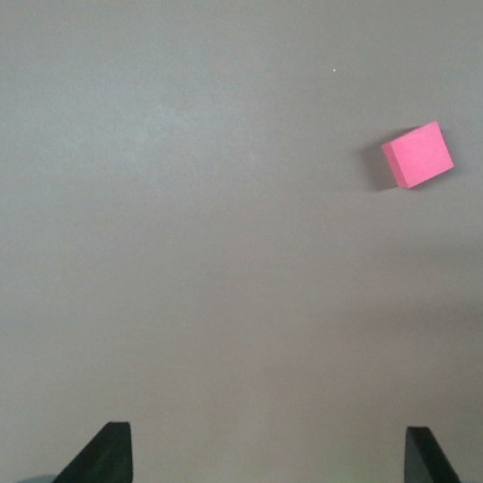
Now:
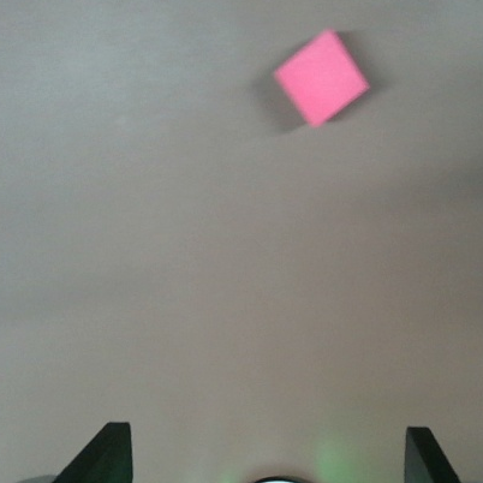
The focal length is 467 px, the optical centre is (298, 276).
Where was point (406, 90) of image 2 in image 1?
[474, 179]
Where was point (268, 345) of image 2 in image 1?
[317, 367]
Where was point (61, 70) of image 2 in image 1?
[220, 109]
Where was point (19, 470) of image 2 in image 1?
[46, 451]
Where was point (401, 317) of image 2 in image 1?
[436, 363]
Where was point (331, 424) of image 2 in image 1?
[353, 456]
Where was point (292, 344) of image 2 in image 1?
[338, 370]
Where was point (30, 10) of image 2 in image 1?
[212, 63]
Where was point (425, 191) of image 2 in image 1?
[474, 259]
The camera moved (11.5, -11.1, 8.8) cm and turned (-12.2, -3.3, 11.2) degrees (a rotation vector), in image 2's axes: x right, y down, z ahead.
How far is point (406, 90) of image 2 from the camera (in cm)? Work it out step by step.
In image 1: (474, 179)
Lens distortion: small
Corrected for the turn = (474, 179) rotated by (12.2, 3.3, -11.2) degrees = (486, 26)
Parallax in x = 486 - 406 = 80 px
Pixels from centre = 486 - 298 = 188 px
Depth = (focal length * move right - pixels from centre * move ahead) / parallax = (467 * 11.5 - 188 * 8.8) / 80 = (5370.5 - 1654.4) / 80 = 3716.1 / 80 = 46.5 cm
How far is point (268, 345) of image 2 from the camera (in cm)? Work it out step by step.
In image 1: (317, 367)
Lens distortion: small
Corrected for the turn = (317, 367) rotated by (12.2, 3.3, -11.2) degrees = (351, 259)
Parallax in y = 259 - 345 = -86 px
Pixels from centre = 259 - 276 = -17 px
Depth = (focal length * move down - pixels from centre * move ahead) / parallax = (467 * (-11.1) - (-17) * 8.8) / (-86) = (-5183.7 - (-149.6)) / (-86) = -5034.1 / (-86) = 58.5 cm
